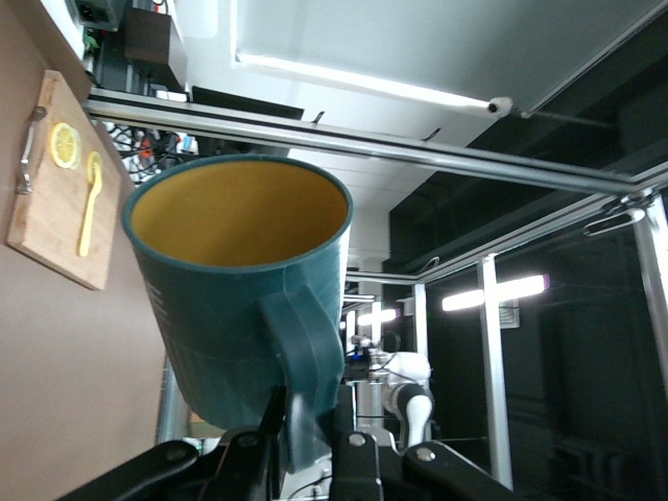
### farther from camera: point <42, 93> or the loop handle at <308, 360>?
Point <42, 93>

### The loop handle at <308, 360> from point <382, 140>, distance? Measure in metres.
0.702 metres

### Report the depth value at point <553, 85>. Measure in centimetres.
331.1 centimetres

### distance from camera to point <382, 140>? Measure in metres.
0.772 metres

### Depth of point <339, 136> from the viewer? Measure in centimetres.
75.1 centimetres

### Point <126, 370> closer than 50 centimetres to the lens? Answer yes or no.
No

